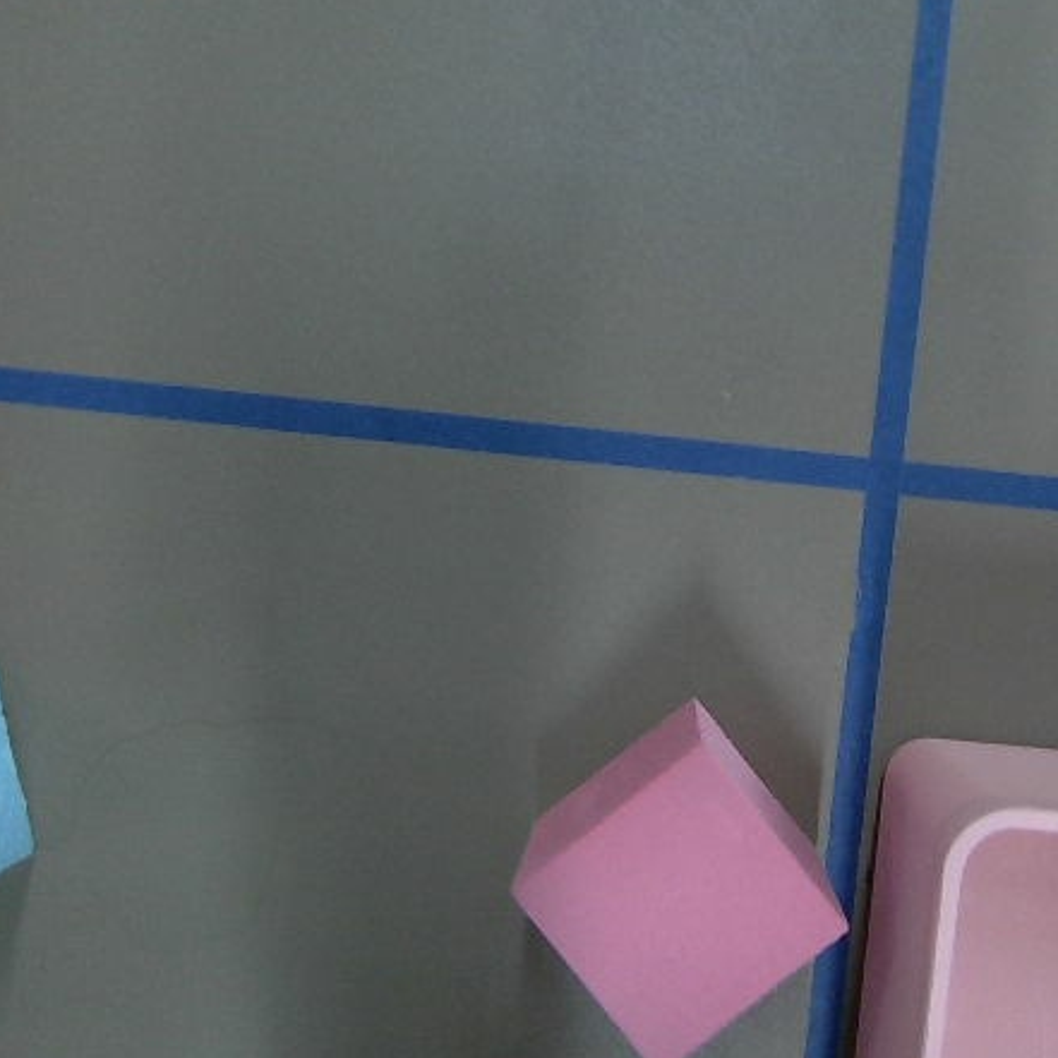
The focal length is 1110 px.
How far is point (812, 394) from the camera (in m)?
0.330
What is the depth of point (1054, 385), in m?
0.331
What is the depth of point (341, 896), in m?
0.333
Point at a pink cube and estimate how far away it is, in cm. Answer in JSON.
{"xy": [668, 879], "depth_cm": 27.2}
